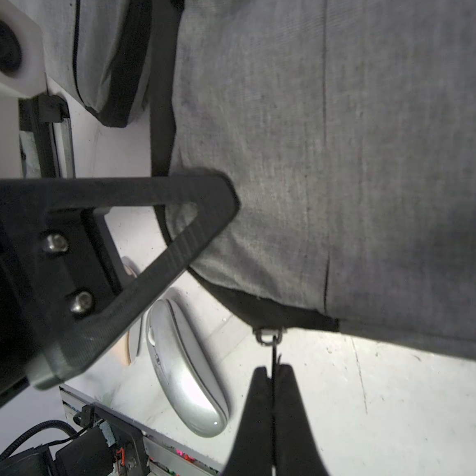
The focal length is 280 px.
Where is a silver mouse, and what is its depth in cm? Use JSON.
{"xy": [184, 375], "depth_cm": 21.2}
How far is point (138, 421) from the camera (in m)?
0.346
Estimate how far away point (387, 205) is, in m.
0.087
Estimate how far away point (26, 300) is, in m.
0.095
